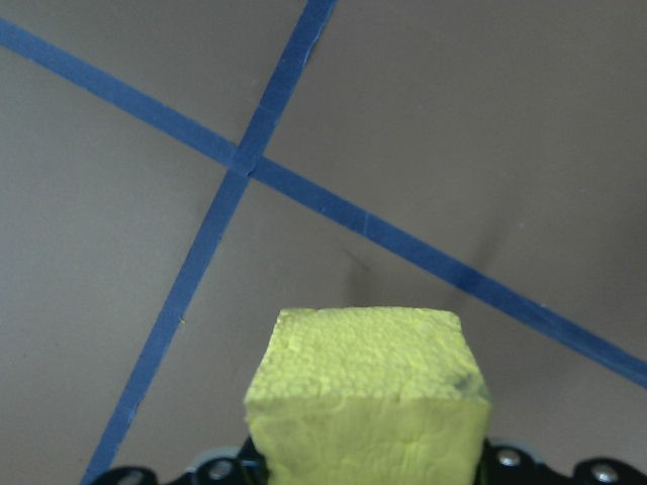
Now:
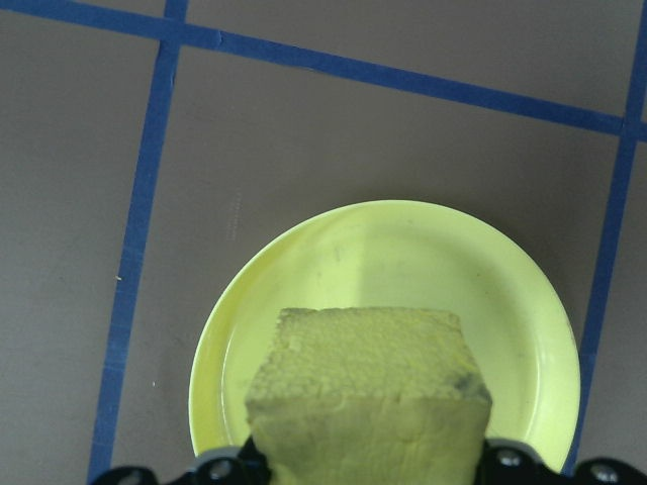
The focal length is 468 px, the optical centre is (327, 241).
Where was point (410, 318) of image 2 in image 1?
moved
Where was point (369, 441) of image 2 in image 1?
moved
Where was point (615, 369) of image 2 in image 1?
out of view
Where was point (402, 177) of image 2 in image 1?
out of view
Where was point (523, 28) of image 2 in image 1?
out of view
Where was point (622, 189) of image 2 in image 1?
out of view
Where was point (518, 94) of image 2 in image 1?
out of view
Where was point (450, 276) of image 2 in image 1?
out of view
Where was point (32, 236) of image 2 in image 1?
out of view
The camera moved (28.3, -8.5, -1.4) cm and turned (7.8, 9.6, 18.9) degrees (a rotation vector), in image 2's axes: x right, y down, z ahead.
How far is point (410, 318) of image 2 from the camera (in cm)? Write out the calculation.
In image 1: it moved, so can't triangulate
Estimated depth: about 15.0 cm
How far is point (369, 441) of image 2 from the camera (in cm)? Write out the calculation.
In image 1: it moved, so can't triangulate
Estimated depth: about 11.3 cm
